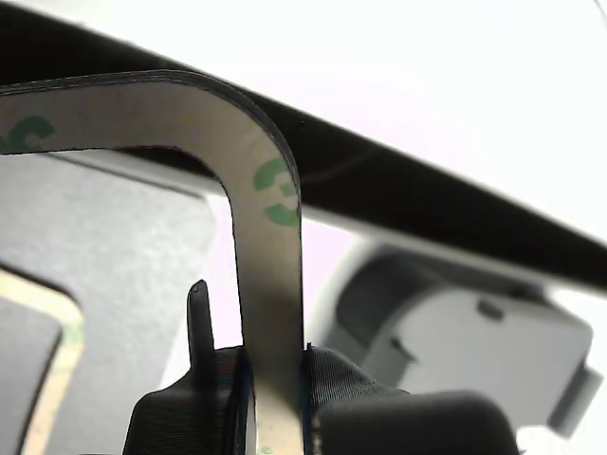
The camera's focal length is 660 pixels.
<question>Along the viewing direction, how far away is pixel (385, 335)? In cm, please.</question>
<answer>I'd say 31.1 centimeters.</answer>
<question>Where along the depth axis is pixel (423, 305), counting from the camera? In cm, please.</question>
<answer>Maybe 31.2 centimeters.</answer>
